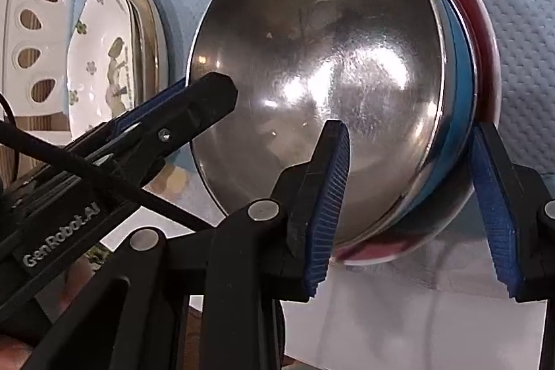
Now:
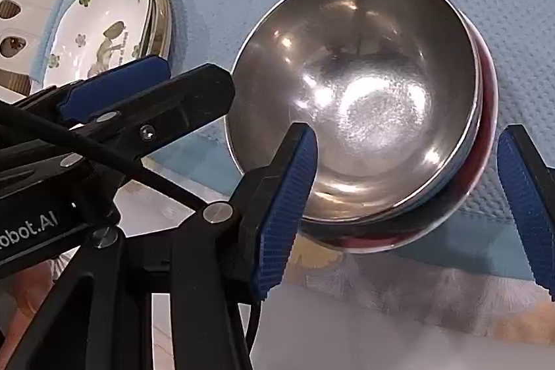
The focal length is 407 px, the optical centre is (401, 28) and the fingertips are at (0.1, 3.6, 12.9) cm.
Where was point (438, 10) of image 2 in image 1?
out of view
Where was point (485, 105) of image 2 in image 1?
[483, 57]
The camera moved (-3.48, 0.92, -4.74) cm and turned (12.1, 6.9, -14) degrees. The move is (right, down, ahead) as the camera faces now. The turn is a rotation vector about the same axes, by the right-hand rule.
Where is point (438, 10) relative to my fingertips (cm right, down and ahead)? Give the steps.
Same point in image 1: out of view, so can't triangulate
Estimated depth ≈ 17.6 cm
Right of the camera = (x - centre x) * depth / focal length = (438 - 401) * 17.6 / 407 = 1.6 cm
Down from the camera = (y - centre y) * depth / focal length = (10 - 28) * 17.6 / 407 = -0.8 cm
From the fingertips = (right, down, depth) - fingertips = (1.6, -0.8, 17.6) - (0.1, 3.6, 12.9) = (1.5, -4.4, 4.7) cm
If I closed now, would that point be between the fingertips? no
